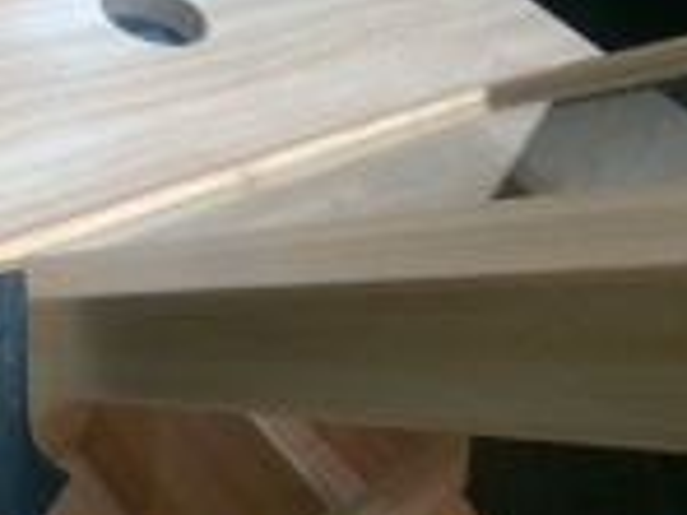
From the camera, how far is the spot at (x=20, y=150), in inches? Tell me briefly.
=> Close to 14.1 inches.
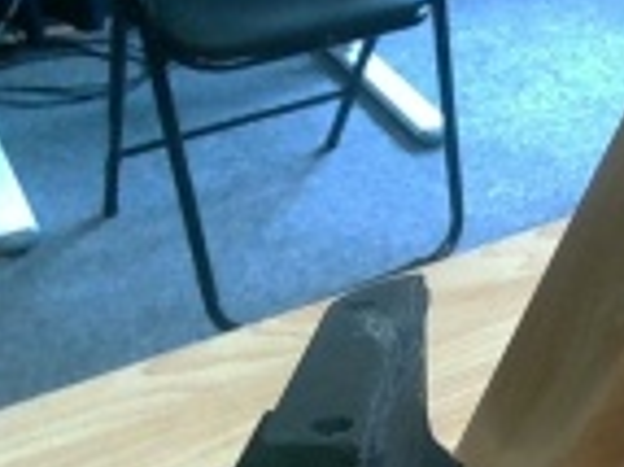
From the camera, how far is the spot at (x=338, y=106), in inches? Tell me briefly.
=> Close to 73.0 inches.
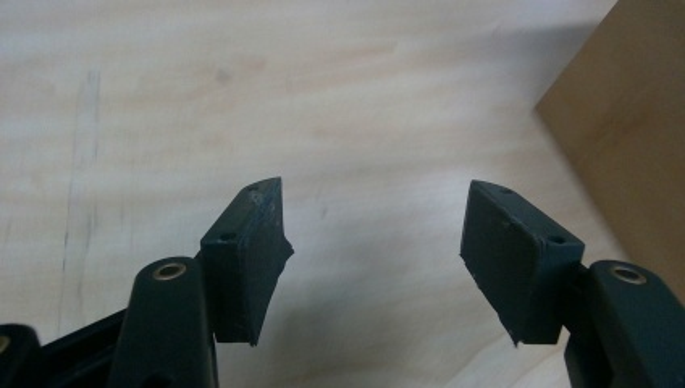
From the camera, how far is the spot at (x=417, y=162), in inches? Tell me briefly.
=> Close to 6.3 inches.
